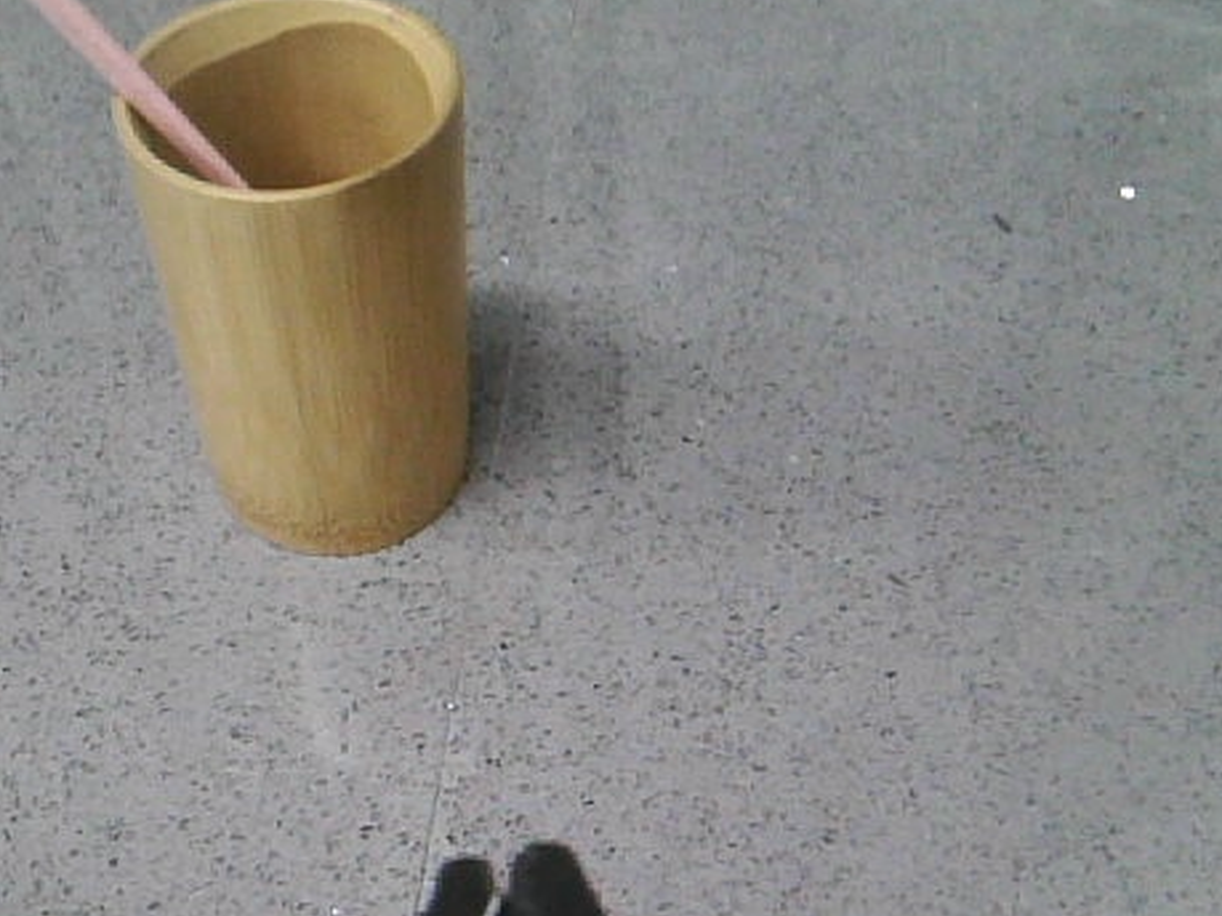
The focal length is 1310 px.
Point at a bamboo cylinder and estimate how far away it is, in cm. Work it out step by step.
Location: (310, 280)
Edges: (161, 274), (464, 268)
Apparent size = sqrt((464 - 161)^2 + (274 - 268)^2) = 303 px
Real size ≈ 7.5 cm
Distance = focal length * real size / apparent size = 1310 * 7.5 / 303 = 32.4 cm
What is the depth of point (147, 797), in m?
0.339
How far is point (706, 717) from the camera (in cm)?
35.5
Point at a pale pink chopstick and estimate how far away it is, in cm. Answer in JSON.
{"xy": [131, 83], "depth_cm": 29.6}
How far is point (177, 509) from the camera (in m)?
0.395
